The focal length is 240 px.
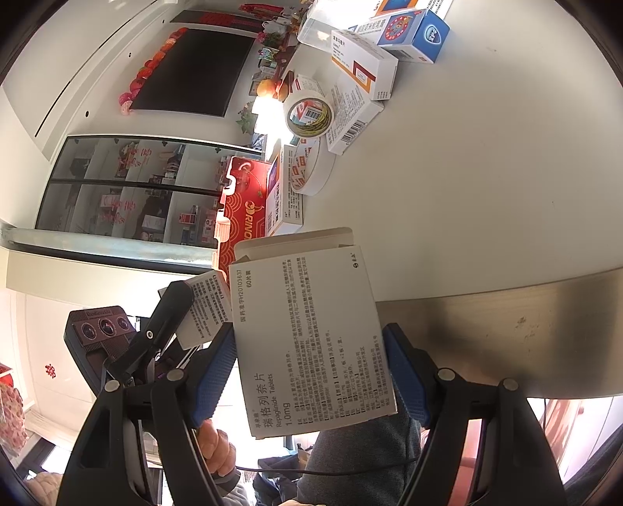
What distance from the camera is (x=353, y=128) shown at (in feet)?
0.62

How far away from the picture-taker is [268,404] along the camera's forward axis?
0.309 ft

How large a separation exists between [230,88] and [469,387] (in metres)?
2.99

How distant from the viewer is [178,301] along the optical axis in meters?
0.13

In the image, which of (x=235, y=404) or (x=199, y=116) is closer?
(x=235, y=404)

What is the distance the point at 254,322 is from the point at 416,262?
0.10 m

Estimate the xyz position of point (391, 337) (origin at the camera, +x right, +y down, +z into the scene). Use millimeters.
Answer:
(35, 33, 97)

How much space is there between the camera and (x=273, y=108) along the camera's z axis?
0.53 m

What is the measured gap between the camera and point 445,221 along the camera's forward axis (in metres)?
0.12

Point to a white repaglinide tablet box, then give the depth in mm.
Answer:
[312, 343], 104 mm

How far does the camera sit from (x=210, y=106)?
1.94m

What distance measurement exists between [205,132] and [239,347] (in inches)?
96.69

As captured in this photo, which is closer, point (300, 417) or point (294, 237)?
point (300, 417)

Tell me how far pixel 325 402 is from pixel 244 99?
2.94 meters

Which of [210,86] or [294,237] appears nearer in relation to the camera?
[294,237]

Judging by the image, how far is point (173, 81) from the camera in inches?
68.70

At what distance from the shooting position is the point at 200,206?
1723 millimetres

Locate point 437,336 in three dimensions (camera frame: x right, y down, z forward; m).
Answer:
(0.069, 0.040, 0.114)
